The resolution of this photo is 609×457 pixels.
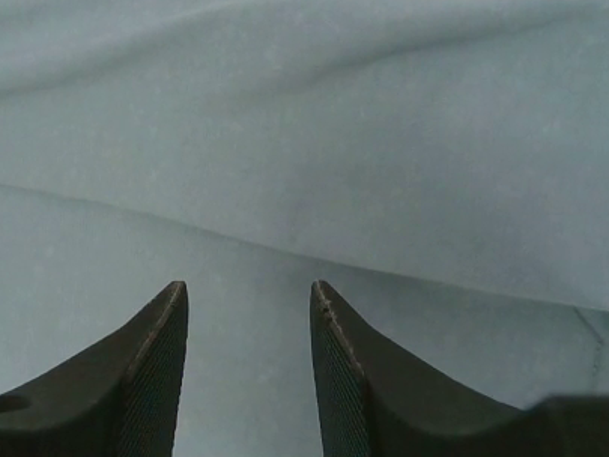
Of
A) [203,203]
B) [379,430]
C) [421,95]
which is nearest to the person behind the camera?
[379,430]

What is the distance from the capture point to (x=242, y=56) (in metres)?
0.217

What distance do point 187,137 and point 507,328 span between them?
133 millimetres

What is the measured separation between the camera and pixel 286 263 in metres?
0.217

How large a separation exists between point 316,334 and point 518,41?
123mm

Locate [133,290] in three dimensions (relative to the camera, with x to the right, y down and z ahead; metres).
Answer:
(-0.069, 0.025, 0.234)

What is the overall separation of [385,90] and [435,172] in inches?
1.28

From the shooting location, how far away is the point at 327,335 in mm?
112

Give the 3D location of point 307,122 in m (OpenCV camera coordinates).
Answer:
(0.001, -0.038, 0.213)

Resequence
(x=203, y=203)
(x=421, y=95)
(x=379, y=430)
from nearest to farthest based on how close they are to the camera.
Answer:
1. (x=379, y=430)
2. (x=421, y=95)
3. (x=203, y=203)

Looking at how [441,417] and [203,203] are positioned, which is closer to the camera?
[441,417]

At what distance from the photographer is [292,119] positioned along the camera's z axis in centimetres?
21.4

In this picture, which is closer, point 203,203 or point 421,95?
point 421,95

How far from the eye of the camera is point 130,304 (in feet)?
0.766

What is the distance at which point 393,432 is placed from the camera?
0.202 feet

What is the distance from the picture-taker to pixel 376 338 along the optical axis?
0.106 m

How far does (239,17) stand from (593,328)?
0.526ft

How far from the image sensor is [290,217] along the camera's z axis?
0.710 ft

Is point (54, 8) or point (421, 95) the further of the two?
point (54, 8)

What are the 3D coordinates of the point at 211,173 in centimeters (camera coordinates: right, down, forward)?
(-3.6, -2.1, 22.3)

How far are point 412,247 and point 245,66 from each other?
0.089 metres

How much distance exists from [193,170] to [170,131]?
0.018m

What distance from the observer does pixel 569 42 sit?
0.626 feet
